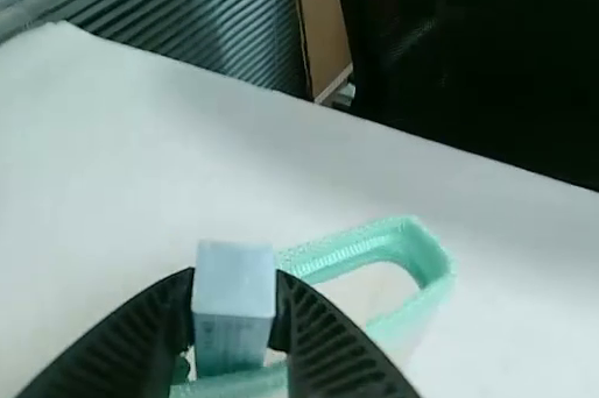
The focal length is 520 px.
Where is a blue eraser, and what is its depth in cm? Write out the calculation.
Position in the image: (232, 293)
Edge pixels: (191, 309), (275, 309)
Span in pixels = 275 - 191 = 84 px
Physical span ~ 1.9 cm
Distance = focal length * physical span / span in pixels = 520 * 1.9 / 84 = 11.8 cm
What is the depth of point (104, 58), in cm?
61.8
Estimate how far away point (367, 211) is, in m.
0.425
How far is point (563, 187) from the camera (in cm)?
42.0
